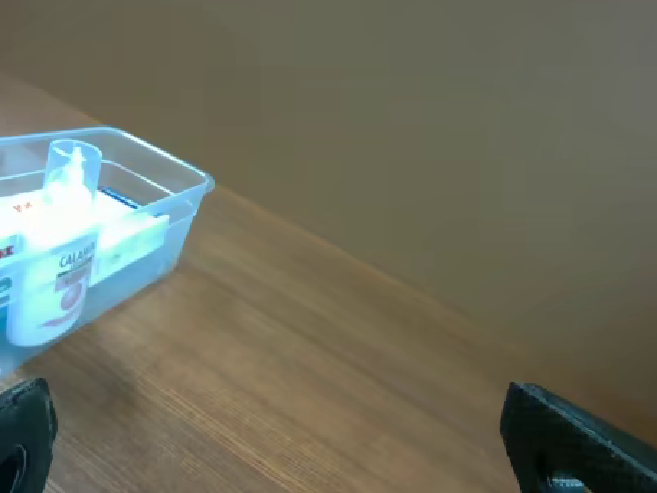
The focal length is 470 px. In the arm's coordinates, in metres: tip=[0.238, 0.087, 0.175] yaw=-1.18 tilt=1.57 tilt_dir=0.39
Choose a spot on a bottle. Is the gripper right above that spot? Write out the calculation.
Bottle: pixel (58, 263)
Going straight down, the gripper lands: below the image
Gap right in the image ≈ -0.110 m
Gap up in the image ≈ 0.174 m
Image right, in the arm's axes = (cos(yaw), sin(yaw)) = (cos(-1.18), sin(-1.18)) = (0.381, -0.925)
Image up, in the arm's axes = (-sin(yaw), cos(yaw)) = (0.925, 0.381)
Move = gap right × image right + gap up × image up = -0.110 × (0.381, -0.925) + 0.174 × (0.925, 0.381) = (0.119, 0.168) m
Goal = tip + move = (0.238, 0.087) + (0.119, 0.168) = (0.357, 0.255) m
Distance to move = √(0.119² + 0.168²) = 0.206 m
Lined up (within 0.02 m)? 0.206 ≥ 0.02, so no
